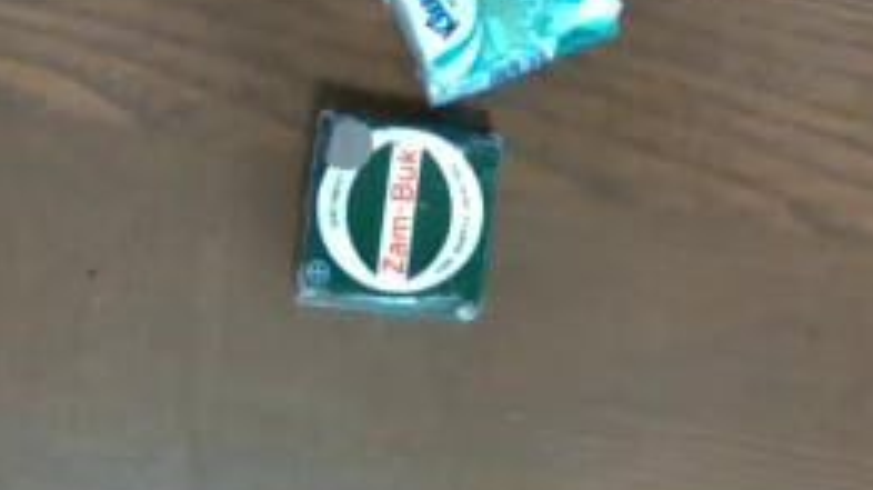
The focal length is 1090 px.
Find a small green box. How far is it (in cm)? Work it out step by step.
Position in the image: (408, 175)
Edge pixels: (388, 310), (410, 125)
Size in the image = √((410 − 388)² + (310 − 125)²) = 186 px
Physical size ≈ 6.3 cm
Distance = focal length × physical size ÷ size in the image = 1090 × 6.3 ÷ 186 = 36.9 cm
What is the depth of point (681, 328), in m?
0.393
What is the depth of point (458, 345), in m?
0.385
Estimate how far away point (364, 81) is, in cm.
38.9
